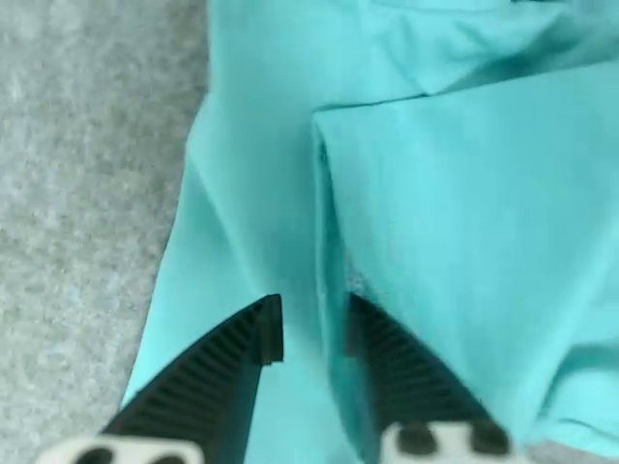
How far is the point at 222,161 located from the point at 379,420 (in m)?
0.084

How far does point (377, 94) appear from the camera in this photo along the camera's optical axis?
0.123 meters

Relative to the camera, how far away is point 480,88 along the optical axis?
0.389 ft

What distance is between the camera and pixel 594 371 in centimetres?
13.1

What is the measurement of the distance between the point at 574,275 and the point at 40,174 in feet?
0.583

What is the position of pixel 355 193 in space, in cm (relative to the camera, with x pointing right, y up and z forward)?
(1.4, 1.2, 12.8)

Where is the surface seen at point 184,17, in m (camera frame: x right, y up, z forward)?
(-0.040, 0.069, 0.141)

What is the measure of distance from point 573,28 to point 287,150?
0.083m

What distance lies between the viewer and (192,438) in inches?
3.14

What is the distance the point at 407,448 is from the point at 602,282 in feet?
0.286

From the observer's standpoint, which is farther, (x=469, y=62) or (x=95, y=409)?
(x=95, y=409)

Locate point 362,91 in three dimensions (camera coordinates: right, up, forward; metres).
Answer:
(0.015, 0.040, 0.123)

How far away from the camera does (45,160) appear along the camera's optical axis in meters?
0.158

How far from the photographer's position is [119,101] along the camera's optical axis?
15.0cm

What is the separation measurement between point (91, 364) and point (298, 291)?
9.5 cm

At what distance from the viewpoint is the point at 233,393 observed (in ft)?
0.302

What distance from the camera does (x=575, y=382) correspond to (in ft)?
0.433

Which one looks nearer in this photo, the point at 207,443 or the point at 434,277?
the point at 207,443

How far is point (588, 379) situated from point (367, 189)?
0.288ft

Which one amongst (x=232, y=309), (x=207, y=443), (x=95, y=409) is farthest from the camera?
(x=95, y=409)

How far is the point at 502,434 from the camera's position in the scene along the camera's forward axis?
0.072 m

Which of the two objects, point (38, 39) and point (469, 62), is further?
point (38, 39)

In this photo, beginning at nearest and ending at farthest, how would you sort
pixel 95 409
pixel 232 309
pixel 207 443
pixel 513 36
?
pixel 207 443
pixel 513 36
pixel 232 309
pixel 95 409
